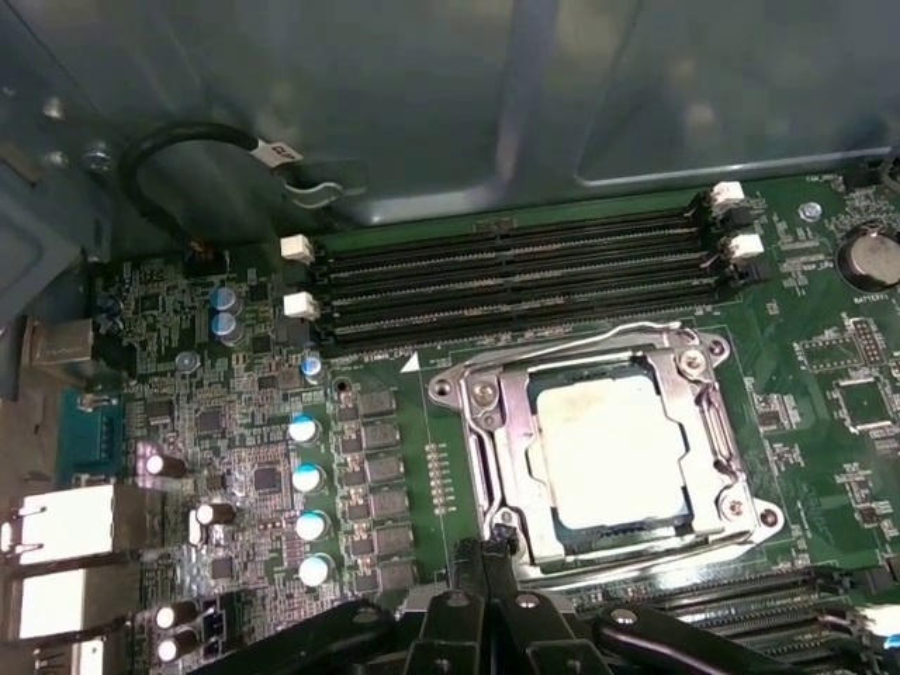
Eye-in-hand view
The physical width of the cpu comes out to 5.0 cm.
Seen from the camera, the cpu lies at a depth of 17.2 cm.
